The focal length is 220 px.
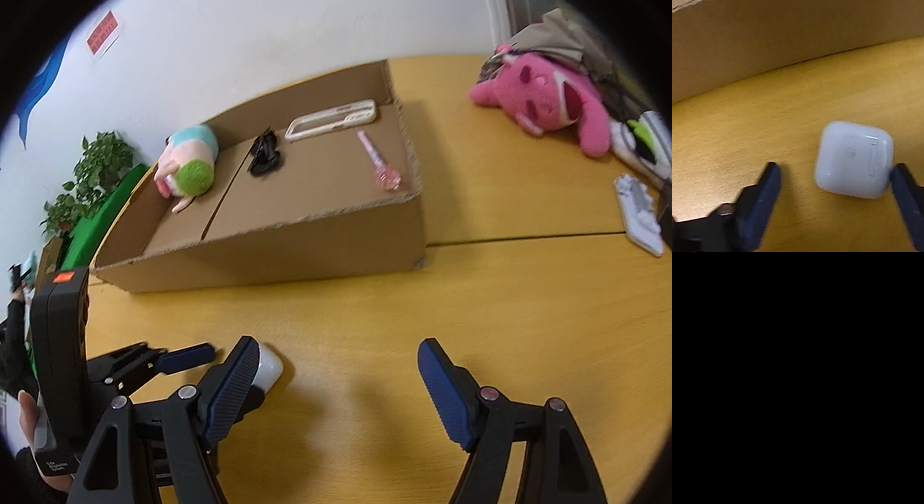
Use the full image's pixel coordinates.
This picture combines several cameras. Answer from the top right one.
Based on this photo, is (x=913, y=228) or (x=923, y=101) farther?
(x=923, y=101)

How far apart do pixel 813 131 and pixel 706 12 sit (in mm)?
93

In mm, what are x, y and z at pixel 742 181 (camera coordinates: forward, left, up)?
(127, 34, -34)

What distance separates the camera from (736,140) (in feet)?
0.448

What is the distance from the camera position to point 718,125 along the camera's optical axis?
14.0cm

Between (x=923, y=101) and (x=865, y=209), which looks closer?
(x=865, y=209)

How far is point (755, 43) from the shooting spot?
4.61 inches

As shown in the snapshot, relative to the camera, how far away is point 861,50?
0.539 ft

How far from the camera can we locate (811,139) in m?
0.137

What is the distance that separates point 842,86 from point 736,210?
10.9 centimetres

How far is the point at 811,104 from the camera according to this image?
5.75 inches

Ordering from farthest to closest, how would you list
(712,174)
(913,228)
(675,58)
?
(712,174) > (675,58) > (913,228)

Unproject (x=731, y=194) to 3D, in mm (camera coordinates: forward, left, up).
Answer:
(124, 41, -41)

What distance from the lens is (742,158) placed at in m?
0.132

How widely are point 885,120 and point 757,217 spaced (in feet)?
0.344

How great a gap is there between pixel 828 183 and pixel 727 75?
0.306 ft

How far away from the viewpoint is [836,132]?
0.119 meters
